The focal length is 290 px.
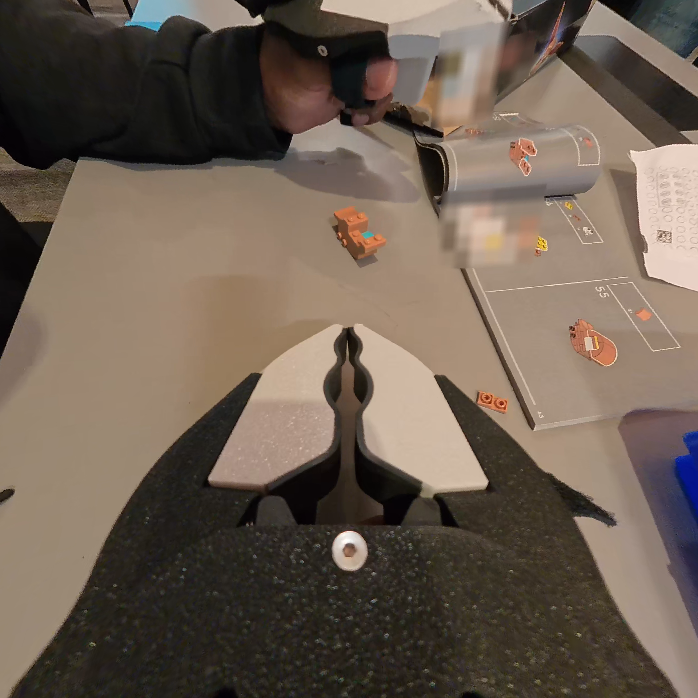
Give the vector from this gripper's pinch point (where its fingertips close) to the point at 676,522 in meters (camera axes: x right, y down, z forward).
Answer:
(0.165, 0.097, 0.004)

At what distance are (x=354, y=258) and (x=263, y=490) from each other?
0.185 meters

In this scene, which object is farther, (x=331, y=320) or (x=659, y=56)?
(x=659, y=56)

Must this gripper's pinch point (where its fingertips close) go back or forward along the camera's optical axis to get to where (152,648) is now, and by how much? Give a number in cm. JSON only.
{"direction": "back", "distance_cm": 10.4}

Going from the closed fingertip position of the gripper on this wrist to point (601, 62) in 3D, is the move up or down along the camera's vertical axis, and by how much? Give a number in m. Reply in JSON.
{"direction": "up", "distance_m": 0.381}

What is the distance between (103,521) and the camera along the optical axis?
137 mm

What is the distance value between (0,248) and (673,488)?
43.1 centimetres

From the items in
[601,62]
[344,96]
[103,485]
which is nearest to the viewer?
[103,485]

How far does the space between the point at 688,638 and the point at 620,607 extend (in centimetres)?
2.8

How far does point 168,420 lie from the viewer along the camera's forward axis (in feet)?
0.523

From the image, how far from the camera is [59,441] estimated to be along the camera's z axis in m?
0.152

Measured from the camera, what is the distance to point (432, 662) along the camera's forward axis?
0.039 m

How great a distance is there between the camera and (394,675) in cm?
3.8

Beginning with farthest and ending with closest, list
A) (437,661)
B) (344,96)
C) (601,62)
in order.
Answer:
(601,62) → (344,96) → (437,661)

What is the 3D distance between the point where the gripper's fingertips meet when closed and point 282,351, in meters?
0.057

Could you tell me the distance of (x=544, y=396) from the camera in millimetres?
172

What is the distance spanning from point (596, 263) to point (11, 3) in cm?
46.7

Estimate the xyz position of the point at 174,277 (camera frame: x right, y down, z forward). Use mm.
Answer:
(-121, -50, 203)

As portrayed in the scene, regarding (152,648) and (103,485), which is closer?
(152,648)

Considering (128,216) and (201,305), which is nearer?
(201,305)

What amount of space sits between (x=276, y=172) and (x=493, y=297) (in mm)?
213

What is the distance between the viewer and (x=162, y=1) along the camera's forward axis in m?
0.423

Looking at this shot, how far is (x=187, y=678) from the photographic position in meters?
0.037

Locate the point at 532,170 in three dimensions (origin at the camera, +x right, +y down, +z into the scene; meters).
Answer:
(0.141, -0.137, 0.225)

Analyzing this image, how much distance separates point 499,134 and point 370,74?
13.4 cm

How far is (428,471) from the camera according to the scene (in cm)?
6.7

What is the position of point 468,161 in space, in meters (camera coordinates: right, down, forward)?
(0.090, -0.142, 0.222)
